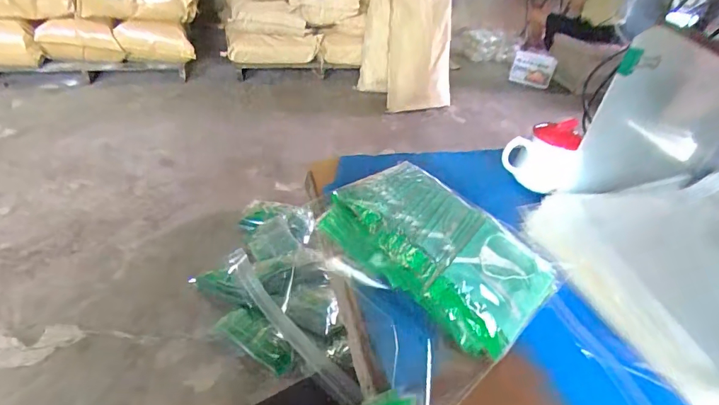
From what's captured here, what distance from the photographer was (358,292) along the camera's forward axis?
484 millimetres

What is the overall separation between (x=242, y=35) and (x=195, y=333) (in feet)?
5.539

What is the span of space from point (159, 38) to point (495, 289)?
2.542m

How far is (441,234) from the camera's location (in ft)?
1.626

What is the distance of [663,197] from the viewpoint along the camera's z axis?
709 mm

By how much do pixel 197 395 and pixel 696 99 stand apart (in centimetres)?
123.5

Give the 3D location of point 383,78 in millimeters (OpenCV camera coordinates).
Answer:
(128, -647, 2252)

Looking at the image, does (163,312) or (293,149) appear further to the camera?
(293,149)

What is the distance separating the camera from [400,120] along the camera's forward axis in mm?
2193

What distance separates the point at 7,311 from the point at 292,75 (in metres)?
1.678

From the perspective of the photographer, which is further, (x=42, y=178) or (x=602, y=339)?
(x=42, y=178)

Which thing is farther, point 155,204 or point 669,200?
point 155,204

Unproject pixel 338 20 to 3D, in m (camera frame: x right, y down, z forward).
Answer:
(-0.102, -0.885, 2.093)

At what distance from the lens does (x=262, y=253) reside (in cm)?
143.1

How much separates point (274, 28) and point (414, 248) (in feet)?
6.601

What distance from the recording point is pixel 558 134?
25.05 inches

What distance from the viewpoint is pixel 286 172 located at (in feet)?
5.950

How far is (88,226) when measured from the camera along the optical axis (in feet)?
4.982

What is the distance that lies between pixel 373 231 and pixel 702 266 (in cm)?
73.1

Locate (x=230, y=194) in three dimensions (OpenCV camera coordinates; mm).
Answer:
(-555, -35, 1846)

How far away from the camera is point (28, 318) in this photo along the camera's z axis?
1247 millimetres

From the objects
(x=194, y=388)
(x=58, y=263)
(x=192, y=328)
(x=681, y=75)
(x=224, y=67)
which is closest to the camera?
(x=681, y=75)

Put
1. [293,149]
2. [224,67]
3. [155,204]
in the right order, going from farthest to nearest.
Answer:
[224,67], [293,149], [155,204]
